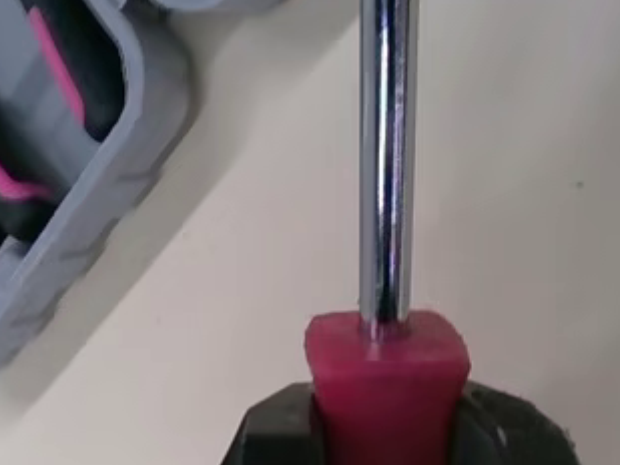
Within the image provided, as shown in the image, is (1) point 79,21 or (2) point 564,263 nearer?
(2) point 564,263

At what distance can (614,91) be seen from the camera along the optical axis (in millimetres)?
131

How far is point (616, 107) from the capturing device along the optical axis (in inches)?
5.13

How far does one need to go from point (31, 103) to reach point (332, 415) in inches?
5.04

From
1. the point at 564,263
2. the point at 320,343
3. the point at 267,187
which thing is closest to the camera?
the point at 320,343

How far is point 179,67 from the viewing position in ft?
0.53

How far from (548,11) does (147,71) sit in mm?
73

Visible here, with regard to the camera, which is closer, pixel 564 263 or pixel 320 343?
pixel 320 343

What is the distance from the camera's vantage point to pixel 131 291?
18.5cm

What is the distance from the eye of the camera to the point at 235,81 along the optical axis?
16.4cm

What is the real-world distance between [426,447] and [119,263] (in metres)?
0.12

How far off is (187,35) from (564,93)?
0.257 feet

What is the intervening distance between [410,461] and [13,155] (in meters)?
0.13

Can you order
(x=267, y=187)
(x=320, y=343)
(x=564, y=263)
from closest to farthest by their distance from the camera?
(x=320, y=343)
(x=564, y=263)
(x=267, y=187)

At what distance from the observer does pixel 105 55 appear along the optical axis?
0.16 metres

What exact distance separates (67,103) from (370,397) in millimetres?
120

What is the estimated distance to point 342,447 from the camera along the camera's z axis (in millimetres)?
86

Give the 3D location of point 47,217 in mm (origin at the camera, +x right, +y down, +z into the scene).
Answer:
(-58, -3, 174)

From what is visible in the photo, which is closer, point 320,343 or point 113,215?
point 320,343

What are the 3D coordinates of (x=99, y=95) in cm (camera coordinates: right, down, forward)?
(-4.2, -2.7, 16.0)

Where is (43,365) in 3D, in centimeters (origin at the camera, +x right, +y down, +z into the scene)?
(-7.0, 3.5, 20.4)

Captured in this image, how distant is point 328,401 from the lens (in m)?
0.09

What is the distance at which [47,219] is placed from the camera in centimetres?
17.4
